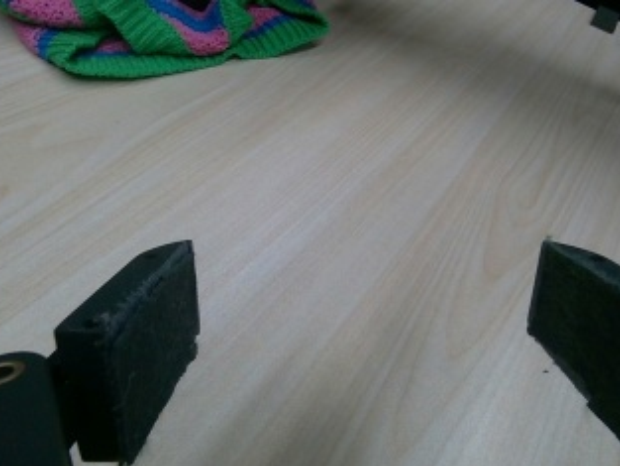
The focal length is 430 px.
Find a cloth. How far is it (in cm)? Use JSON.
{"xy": [105, 38], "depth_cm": 21.7}
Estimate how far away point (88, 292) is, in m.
0.144
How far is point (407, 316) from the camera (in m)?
0.162
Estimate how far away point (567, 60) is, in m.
0.316
